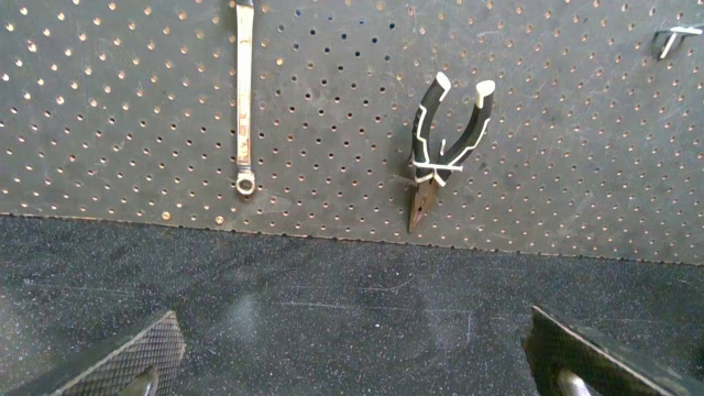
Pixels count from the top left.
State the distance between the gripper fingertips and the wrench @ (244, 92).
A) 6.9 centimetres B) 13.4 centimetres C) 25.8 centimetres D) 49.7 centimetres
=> C)
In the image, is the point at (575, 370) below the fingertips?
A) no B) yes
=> B)
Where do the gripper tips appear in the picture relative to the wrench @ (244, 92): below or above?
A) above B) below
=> B)
